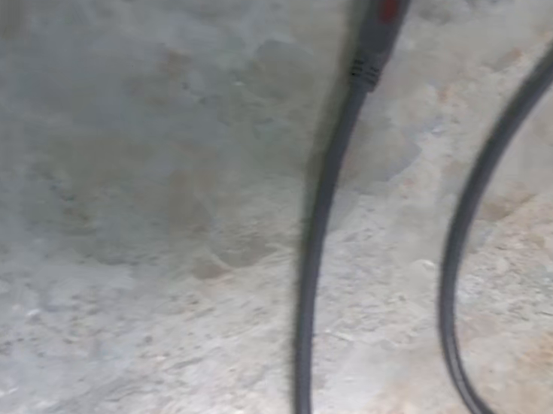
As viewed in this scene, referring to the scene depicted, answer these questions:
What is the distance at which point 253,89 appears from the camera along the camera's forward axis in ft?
0.471

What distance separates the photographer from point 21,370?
0.147 metres

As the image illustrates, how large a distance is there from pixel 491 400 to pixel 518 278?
0.141ft

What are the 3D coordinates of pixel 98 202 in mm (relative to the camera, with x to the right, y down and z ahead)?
(-41, -1, 144)

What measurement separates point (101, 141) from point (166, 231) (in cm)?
2.5

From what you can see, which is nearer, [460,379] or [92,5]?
[92,5]

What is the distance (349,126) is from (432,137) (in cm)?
2.7

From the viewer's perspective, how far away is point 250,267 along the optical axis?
0.150 meters

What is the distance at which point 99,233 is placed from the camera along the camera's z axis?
0.475 ft

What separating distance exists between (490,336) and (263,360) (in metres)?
0.076

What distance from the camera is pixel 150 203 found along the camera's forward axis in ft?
0.476

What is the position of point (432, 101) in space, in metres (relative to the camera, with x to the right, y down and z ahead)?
(0.047, -0.030, 0.149)

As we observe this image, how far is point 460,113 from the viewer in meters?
0.150

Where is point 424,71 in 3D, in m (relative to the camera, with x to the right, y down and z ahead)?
(0.044, -0.038, 0.147)

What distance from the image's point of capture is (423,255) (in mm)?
155

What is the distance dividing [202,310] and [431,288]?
2.70 inches

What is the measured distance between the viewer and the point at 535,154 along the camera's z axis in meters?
0.154

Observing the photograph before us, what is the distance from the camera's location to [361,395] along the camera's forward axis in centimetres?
15.9
